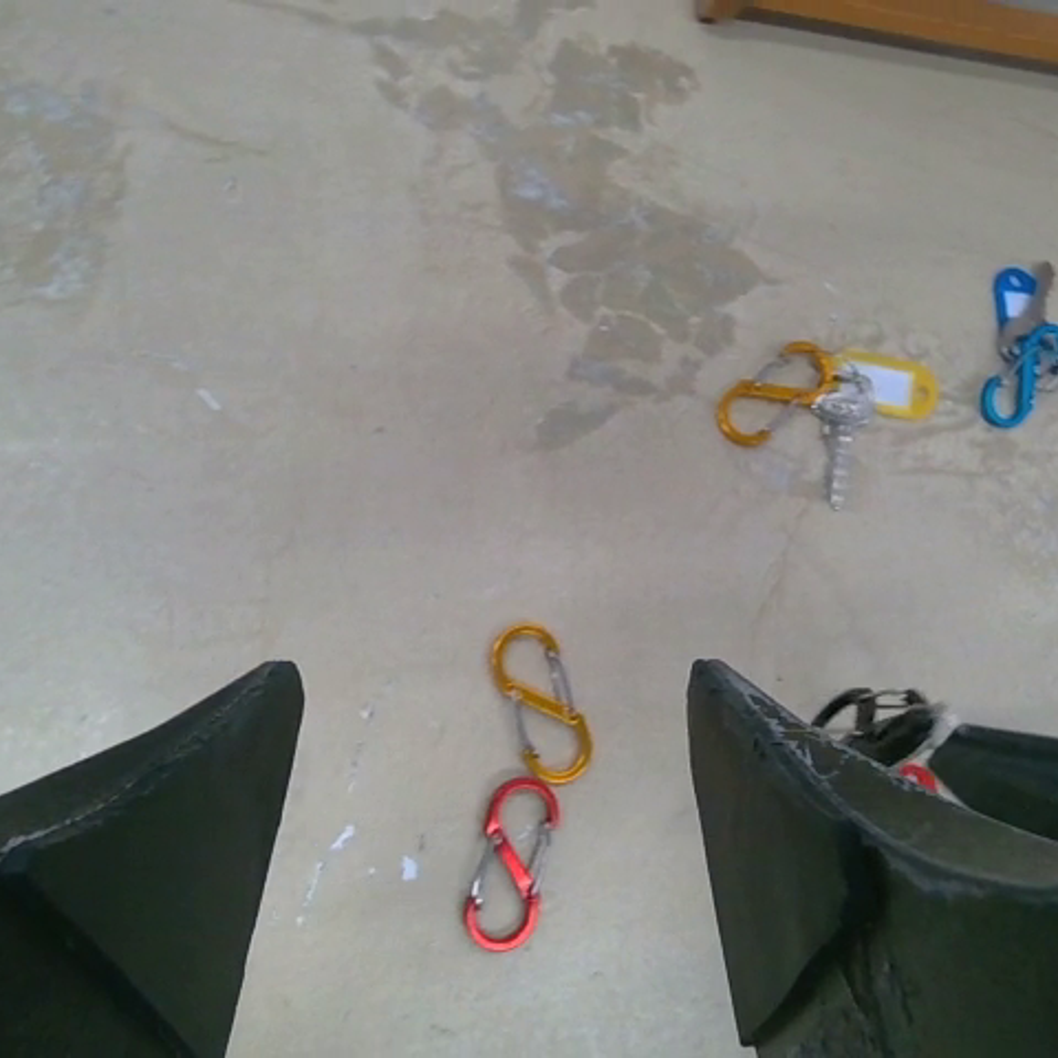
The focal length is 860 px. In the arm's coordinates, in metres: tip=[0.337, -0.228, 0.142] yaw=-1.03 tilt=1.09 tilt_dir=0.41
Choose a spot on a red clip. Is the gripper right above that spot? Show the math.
Red clip: pixel (525, 876)
Where the gripper would land: (412, 709)
Offset right in the picture ≈ 0.037 m
Offset up in the picture ≈ -0.050 m
Picture right, in the arm's axes = (cos(yaw), sin(yaw)) = (cos(-1.03), sin(-1.03)) = (0.515, -0.857)
Picture up, in the arm's axes = (-sin(yaw), cos(yaw)) = (0.857, 0.515)
Move = offset right × picture right + offset up × picture up = 0.037 × (0.515, -0.857) + (-0.050) × (0.857, 0.515) = (-0.024, -0.057) m
New position = tip + move = (0.337, -0.228) + (-0.024, -0.057) = (0.313, -0.285) m
Distance to move = √((-0.024)² + (-0.057)²) = 0.062 m
Lined up (within 0.02 m)? 0.062 ≥ 0.02, so no
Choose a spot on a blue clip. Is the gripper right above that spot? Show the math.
Blue clip: pixel (1045, 353)
Where the gripper would land: (412, 709)
Offset right in the picture ≈ 0.254 m
Offset up in the picture ≈ 0.145 m
Picture right, in the arm's axes = (cos(yaw), sin(yaw)) = (cos(-1.03), sin(-1.03)) = (0.515, -0.857)
Picture up, in the arm's axes = (-sin(yaw), cos(yaw)) = (0.857, 0.515)
Move = offset right × picture right + offset up × picture up = 0.254 × (0.515, -0.857) + 0.145 × (0.857, 0.515) = (0.255, -0.143) m
New position = tip + move = (0.337, -0.228) + (0.255, -0.143) = (0.592, -0.371) m
Distance to move = √(0.255² + (-0.143)²) = 0.292 m
Lined up (within 0.02 m)? 0.292 ≥ 0.02, so no
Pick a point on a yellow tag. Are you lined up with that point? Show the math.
Yellow tag: pixel (904, 384)
Where the gripper would land: (412, 709)
Offset right in the picture ≈ 0.185 m
Offset up in the picture ≈ 0.126 m
Picture right, in the arm's axes = (cos(yaw), sin(yaw)) = (cos(-1.03), sin(-1.03)) = (0.515, -0.857)
Picture up, in the arm's axes = (-sin(yaw), cos(yaw)) = (0.857, 0.515)
Move = offset right × picture right + offset up × picture up = 0.185 × (0.515, -0.857) + 0.126 × (0.857, 0.515) = (0.203, -0.094) m
New position = tip + move = (0.337, -0.228) + (0.203, -0.094) = (0.540, -0.322) m
Distance to move = √(0.203² + (-0.094)²) = 0.224 m
Lined up (within 0.02 m)? 0.224 ≥ 0.02, so no
